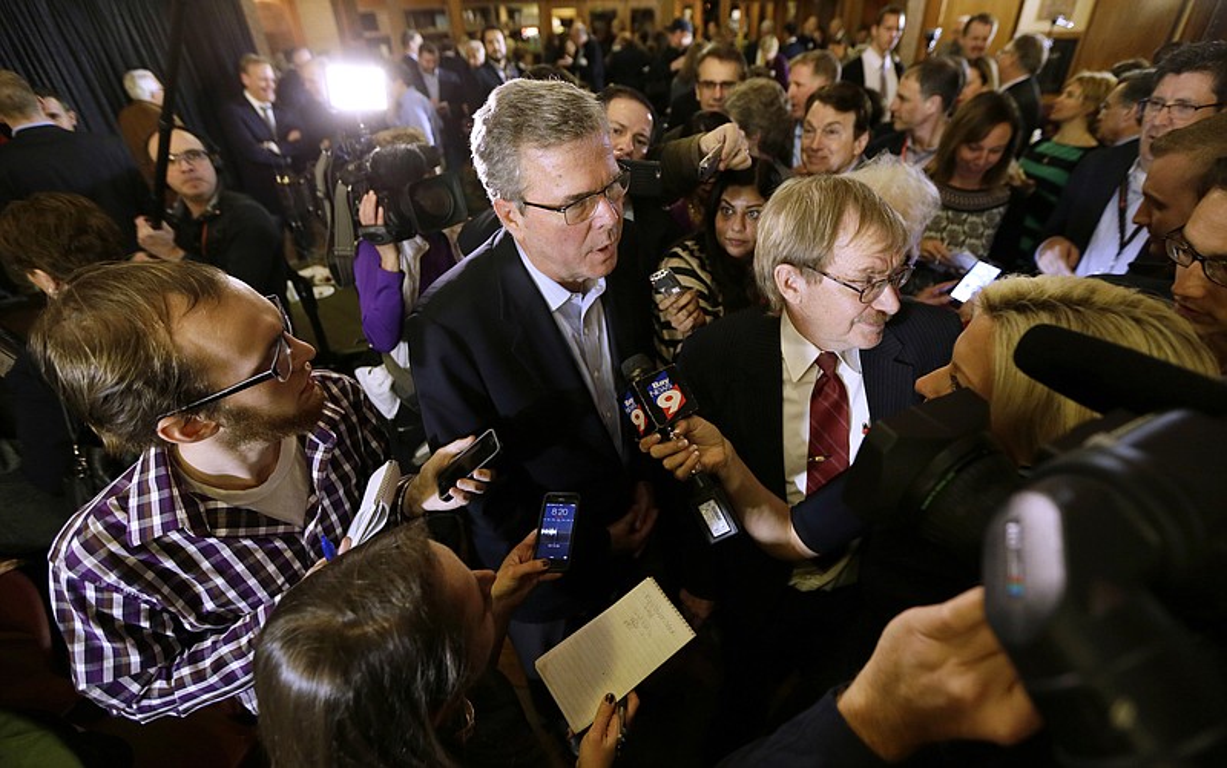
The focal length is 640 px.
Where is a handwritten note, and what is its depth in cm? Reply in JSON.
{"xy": [614, 652], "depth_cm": 72.3}
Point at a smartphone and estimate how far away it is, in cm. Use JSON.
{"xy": [557, 529], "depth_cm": 82.2}
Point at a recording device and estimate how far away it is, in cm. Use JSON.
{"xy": [660, 417], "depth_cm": 79.0}
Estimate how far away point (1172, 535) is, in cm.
30.9
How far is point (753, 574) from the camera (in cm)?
96.8
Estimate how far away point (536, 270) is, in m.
0.921
